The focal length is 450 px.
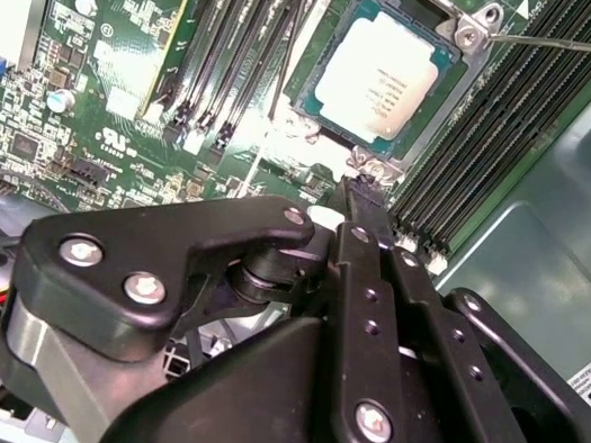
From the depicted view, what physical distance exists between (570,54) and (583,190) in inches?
2.34

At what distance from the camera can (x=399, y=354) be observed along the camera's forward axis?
80 millimetres

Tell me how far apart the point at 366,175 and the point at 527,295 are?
0.290 ft

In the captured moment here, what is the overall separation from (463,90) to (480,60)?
0.046 feet

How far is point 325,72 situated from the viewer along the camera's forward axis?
191 millimetres

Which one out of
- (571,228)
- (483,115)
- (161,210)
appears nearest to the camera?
(161,210)

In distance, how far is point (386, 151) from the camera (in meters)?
0.211

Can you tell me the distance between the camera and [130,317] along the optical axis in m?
0.066

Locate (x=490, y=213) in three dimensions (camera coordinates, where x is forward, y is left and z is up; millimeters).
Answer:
(228, -102, 4)

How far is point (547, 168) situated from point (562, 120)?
2.2cm

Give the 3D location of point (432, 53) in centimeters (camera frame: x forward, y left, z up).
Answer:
(18.6, -5.8, 7.1)

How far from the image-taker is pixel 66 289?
0.220ft

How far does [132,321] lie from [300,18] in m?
0.157

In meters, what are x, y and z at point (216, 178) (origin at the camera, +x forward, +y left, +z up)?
(0.229, 0.040, 0.022)

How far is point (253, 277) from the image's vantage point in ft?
0.372

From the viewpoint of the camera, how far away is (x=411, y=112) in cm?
19.7

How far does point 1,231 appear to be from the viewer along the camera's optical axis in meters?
0.243

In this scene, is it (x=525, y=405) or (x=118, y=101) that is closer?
(x=525, y=405)

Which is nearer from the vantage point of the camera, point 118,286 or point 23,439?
point 118,286

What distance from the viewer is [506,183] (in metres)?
0.218

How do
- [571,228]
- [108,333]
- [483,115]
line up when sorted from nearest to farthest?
1. [108,333]
2. [571,228]
3. [483,115]

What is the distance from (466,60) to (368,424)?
6.85 inches

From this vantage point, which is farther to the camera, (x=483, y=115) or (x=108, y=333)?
(x=483, y=115)
